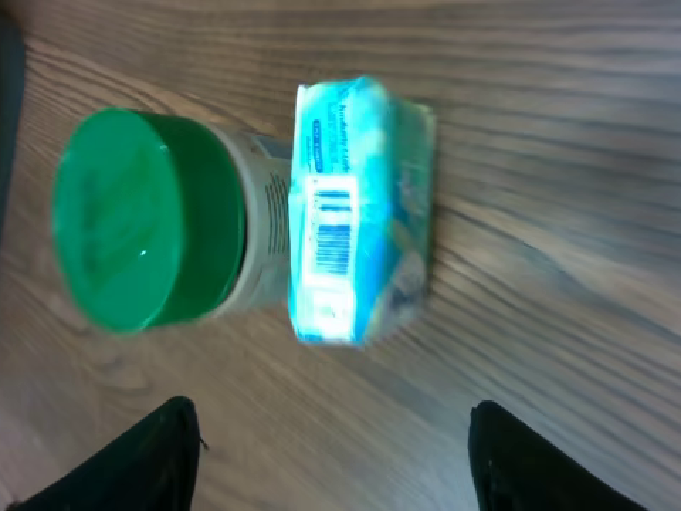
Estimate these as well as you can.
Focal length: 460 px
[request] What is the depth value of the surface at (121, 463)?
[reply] 6.5 centimetres.
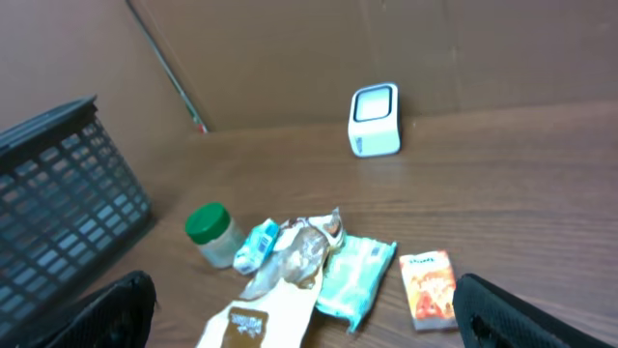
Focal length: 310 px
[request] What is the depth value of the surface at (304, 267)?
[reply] 38.1 centimetres.
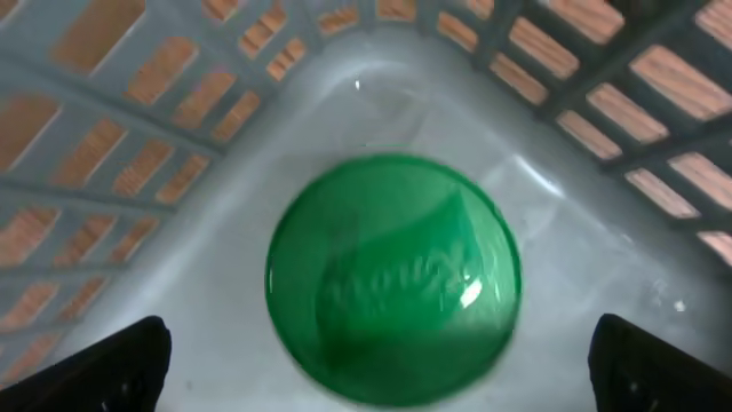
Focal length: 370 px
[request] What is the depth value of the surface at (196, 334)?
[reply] 9.2 centimetres.
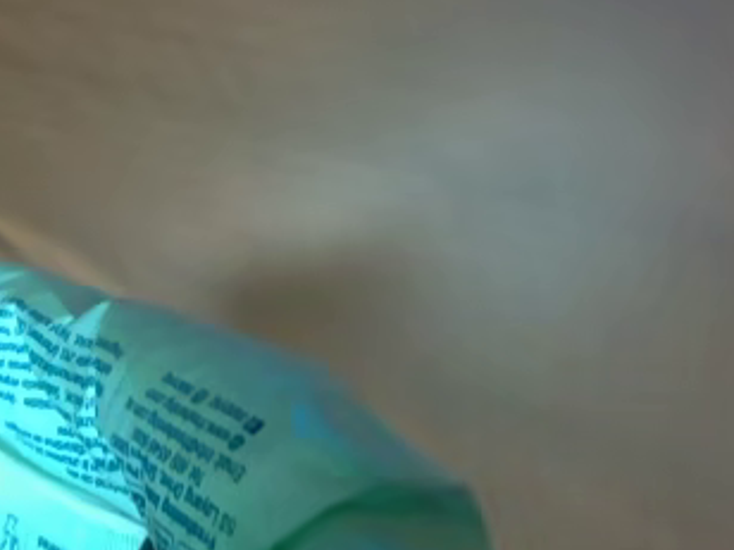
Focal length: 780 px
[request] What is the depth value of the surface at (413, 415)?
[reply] 30.6 centimetres.
